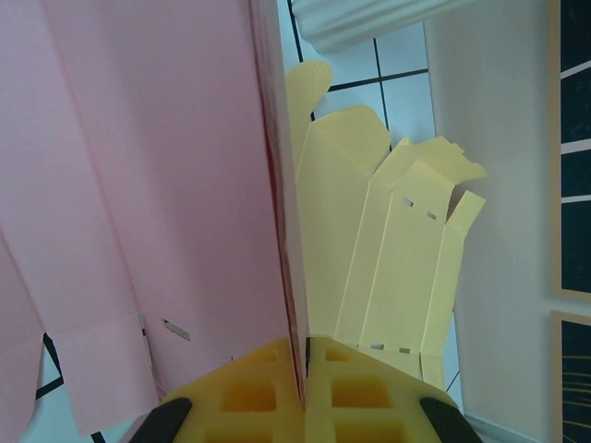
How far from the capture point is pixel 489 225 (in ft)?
1.456

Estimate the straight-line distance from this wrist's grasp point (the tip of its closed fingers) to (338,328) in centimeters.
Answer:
21.8

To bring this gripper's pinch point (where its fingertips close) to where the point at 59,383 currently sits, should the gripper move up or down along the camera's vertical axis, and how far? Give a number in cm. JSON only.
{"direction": "down", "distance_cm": 3.7}

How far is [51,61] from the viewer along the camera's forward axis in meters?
0.135

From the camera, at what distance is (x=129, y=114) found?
12.6 cm

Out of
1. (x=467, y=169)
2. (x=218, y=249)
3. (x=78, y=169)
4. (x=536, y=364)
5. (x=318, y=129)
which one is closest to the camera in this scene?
(x=218, y=249)

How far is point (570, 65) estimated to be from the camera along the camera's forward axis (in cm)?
34.2

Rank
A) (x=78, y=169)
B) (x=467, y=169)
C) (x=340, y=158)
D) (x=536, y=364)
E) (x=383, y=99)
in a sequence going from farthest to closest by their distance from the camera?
(x=536, y=364), (x=467, y=169), (x=383, y=99), (x=340, y=158), (x=78, y=169)

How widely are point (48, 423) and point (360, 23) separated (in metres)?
0.271

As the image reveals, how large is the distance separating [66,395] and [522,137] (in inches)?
17.64

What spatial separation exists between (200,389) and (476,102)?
0.437 m

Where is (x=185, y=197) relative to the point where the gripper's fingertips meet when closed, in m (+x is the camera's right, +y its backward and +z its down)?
(-0.039, -0.031, -0.044)

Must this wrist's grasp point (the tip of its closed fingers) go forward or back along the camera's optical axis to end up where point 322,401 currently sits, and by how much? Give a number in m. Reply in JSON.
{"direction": "back", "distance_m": 0.031}

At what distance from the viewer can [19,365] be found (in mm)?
150

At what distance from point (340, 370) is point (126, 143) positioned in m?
0.108

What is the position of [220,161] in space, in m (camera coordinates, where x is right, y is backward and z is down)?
(-0.022, -0.109, -0.019)

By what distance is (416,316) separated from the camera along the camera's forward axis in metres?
0.381

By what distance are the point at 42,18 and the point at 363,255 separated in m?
0.263

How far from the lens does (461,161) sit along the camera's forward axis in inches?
14.26

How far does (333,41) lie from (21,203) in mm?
210

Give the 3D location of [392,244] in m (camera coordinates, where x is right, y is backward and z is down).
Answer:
(0.094, -0.353, 0.018)

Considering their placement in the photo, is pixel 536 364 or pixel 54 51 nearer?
pixel 54 51

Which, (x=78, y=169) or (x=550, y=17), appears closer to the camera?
(x=78, y=169)

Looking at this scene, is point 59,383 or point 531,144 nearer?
point 59,383

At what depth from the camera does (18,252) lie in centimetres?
14.4

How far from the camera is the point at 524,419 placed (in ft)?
1.674

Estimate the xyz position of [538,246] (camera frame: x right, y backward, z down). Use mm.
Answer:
(281, -417, 25)
